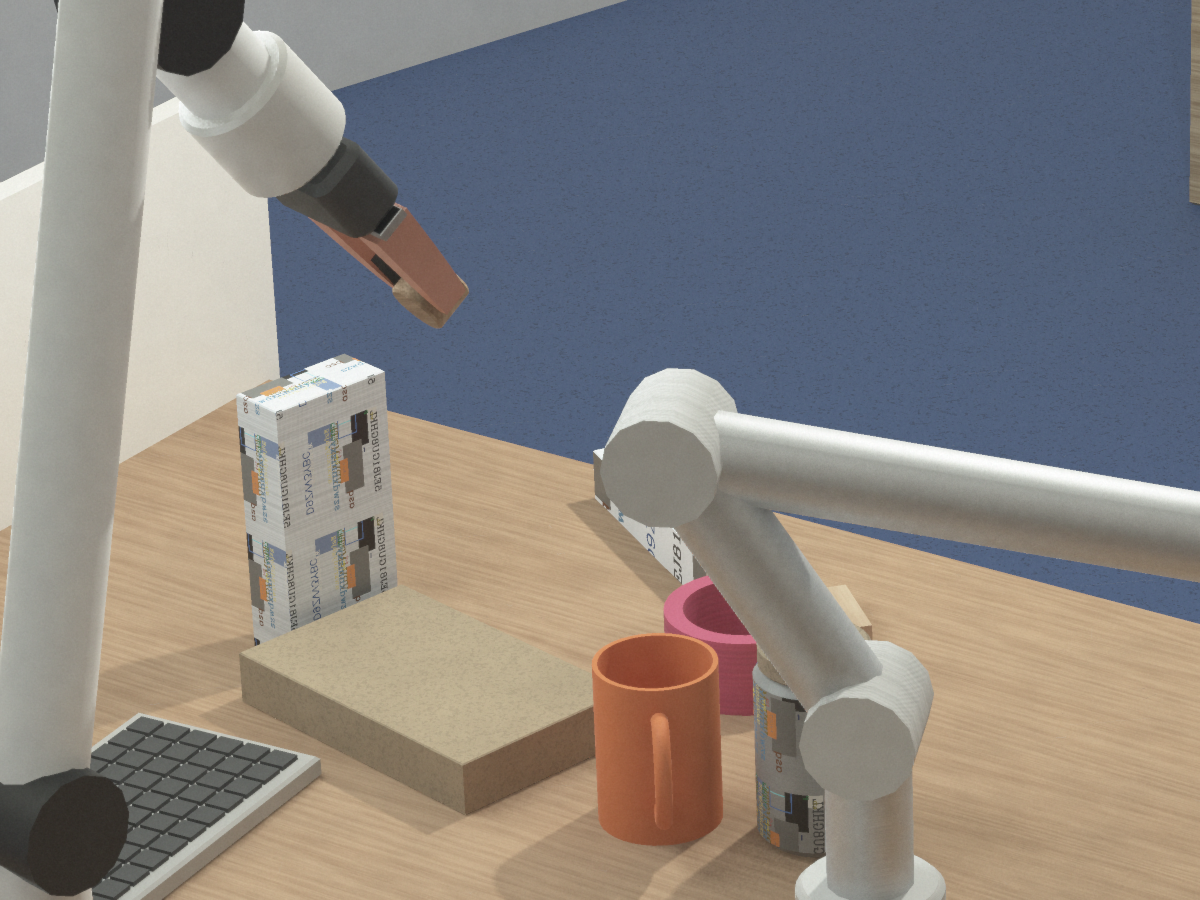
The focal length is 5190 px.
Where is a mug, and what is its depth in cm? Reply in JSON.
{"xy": [657, 739], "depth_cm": 289.9}
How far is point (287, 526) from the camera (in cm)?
313.2
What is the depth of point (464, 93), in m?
5.981
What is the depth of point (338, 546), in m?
3.166
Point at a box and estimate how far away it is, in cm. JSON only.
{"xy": [427, 697], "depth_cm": 306.0}
